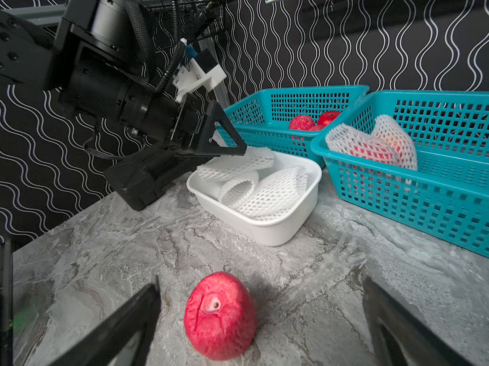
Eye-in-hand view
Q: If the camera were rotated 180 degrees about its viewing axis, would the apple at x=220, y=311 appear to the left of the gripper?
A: No
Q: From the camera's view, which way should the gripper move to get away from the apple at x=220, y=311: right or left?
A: Right
